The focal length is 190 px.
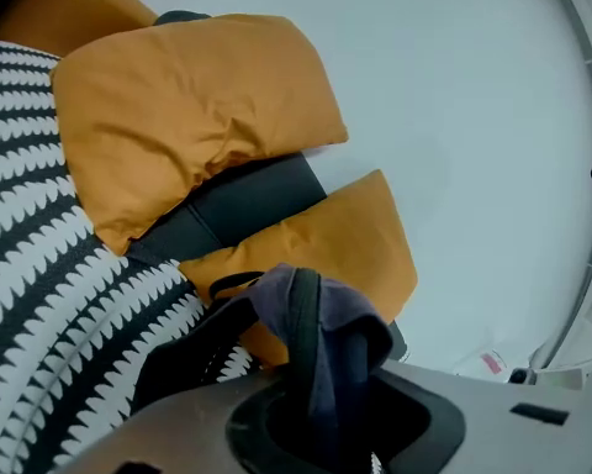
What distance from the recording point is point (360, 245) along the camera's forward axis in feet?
1.255

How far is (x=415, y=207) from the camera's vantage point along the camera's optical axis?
1.765 feet

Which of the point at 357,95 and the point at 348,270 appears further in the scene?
the point at 357,95

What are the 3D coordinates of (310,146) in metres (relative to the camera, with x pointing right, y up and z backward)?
(0.025, 0.194, -0.386)

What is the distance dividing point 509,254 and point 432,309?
502 mm

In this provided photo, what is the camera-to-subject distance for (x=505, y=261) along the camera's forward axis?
54.4cm

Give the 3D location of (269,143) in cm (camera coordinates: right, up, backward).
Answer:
(-4.9, 16.1, -31.9)

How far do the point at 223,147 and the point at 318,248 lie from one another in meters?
0.226

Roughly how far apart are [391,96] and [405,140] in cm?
13.8

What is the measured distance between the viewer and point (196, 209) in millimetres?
390

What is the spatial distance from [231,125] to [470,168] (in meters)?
0.733

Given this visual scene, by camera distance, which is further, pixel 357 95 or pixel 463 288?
pixel 463 288

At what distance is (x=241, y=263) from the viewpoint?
31.4 cm

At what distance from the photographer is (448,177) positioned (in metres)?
0.496

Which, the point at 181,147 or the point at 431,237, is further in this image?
the point at 431,237

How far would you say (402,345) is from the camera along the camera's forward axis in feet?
2.228

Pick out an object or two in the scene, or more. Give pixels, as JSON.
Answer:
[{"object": "dark strap", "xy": [302, 320]}]

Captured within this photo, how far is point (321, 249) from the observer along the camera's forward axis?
0.344 metres
